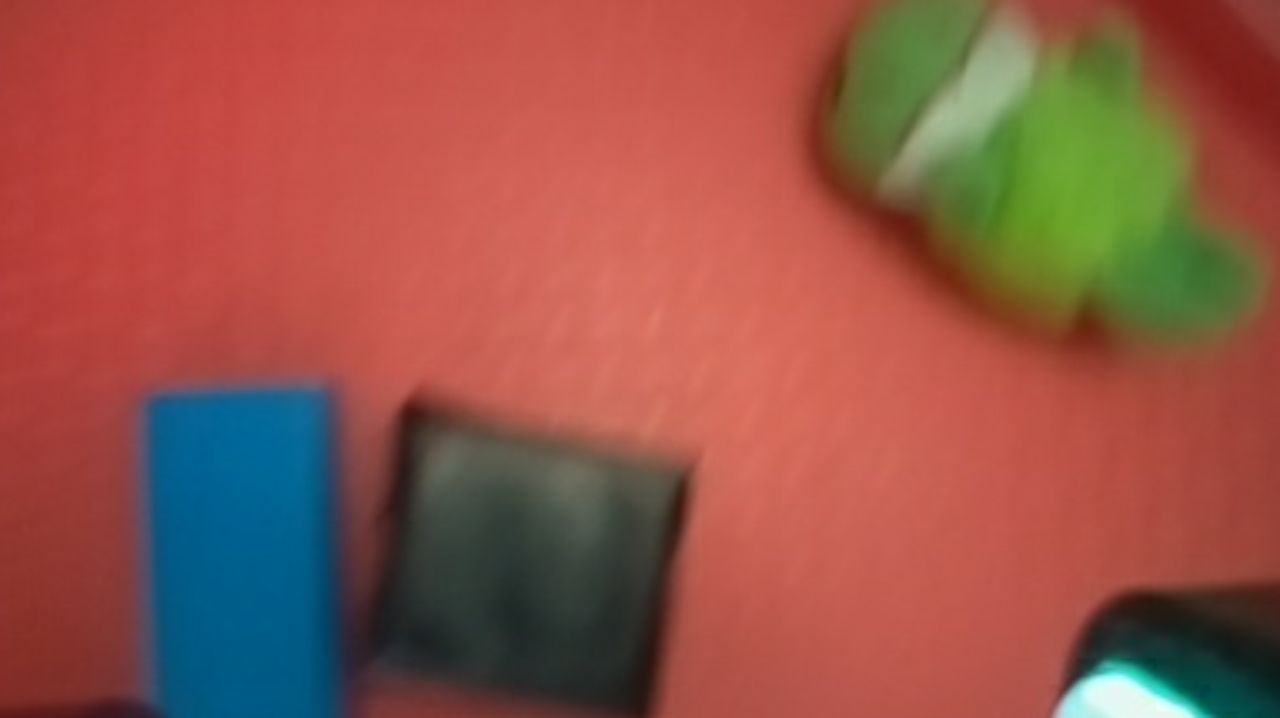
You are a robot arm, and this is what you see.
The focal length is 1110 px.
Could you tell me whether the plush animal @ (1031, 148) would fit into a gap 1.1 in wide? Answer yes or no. No
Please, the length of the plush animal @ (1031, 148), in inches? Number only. 3.1
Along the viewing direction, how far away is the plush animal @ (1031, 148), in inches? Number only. 6.7
